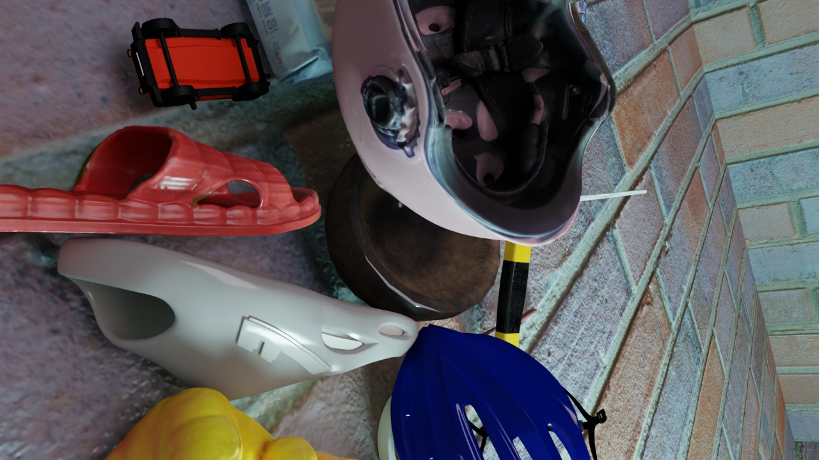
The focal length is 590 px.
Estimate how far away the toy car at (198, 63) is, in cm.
39.8
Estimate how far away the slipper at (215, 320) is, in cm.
38.4
